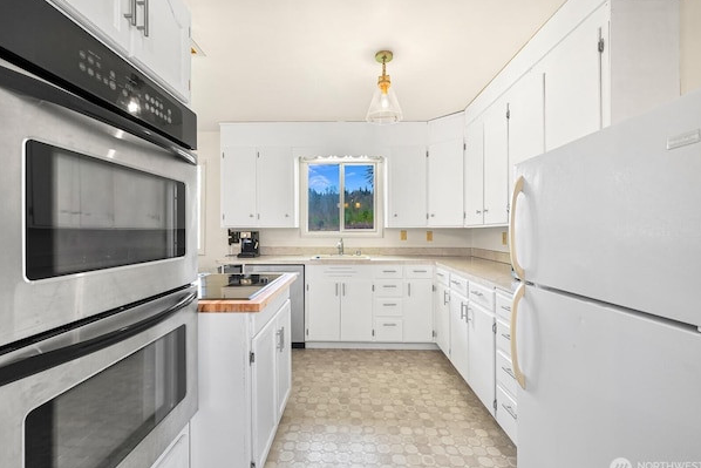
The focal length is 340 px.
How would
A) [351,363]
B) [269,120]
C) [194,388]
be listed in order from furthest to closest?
[269,120]
[351,363]
[194,388]

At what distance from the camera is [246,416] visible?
130 centimetres

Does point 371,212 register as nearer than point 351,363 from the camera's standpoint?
No

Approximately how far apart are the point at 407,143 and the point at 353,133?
0.62 meters

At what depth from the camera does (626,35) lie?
5.01 ft

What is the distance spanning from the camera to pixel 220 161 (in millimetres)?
3920

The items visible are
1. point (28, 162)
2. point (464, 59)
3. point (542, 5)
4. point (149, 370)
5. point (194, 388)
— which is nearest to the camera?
point (28, 162)

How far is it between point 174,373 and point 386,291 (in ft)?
8.59

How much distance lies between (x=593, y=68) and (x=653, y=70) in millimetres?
222

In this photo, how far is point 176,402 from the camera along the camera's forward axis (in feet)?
3.52

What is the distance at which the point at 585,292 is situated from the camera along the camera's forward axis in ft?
3.13

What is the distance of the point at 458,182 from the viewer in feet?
11.3

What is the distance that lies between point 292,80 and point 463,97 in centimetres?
156

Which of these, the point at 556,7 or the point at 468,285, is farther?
the point at 468,285

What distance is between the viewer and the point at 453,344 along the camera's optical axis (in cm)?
292

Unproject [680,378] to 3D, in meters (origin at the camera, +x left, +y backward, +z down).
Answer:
(-0.65, -0.69, 0.29)

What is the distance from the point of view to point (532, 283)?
122 centimetres

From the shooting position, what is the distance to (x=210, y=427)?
4.18 feet

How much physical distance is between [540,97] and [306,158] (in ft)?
8.47

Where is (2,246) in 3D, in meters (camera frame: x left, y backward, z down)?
(0.52, -0.50, 0.02)

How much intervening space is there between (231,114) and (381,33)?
206cm

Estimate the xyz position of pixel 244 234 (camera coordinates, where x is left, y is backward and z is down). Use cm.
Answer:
(127, -404, 0)

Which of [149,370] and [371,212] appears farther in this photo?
[371,212]
